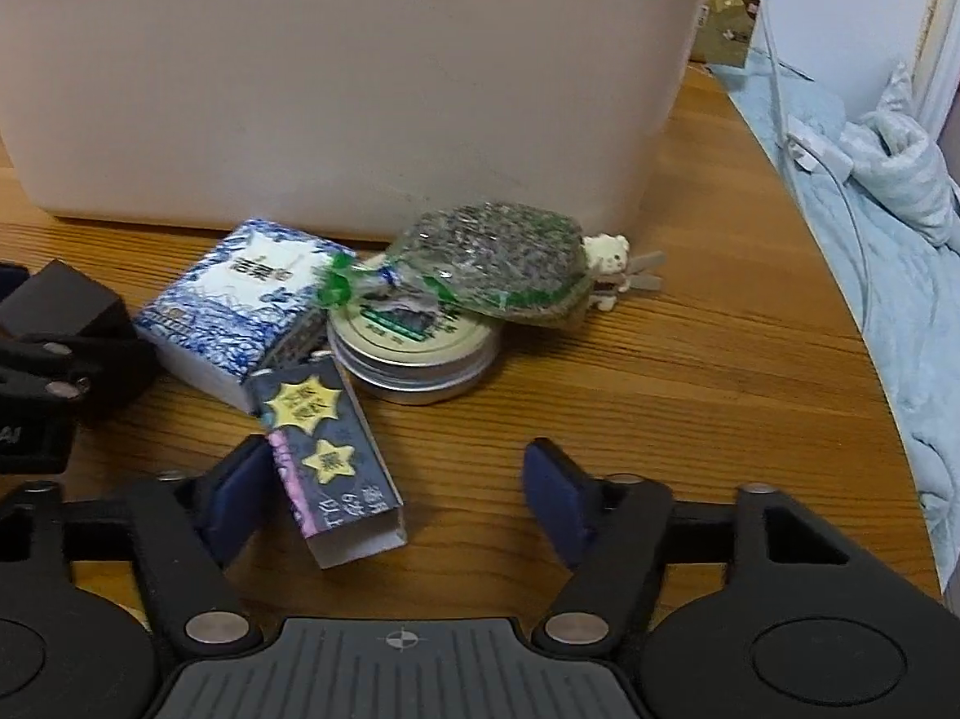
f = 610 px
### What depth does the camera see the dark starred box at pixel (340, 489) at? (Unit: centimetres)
about 13.6 cm

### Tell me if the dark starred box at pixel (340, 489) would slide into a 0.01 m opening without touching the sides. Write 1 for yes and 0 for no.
0

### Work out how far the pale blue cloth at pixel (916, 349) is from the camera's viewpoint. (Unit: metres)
about 0.309 m

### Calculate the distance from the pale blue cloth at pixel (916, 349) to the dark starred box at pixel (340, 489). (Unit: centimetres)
about 40.9 cm

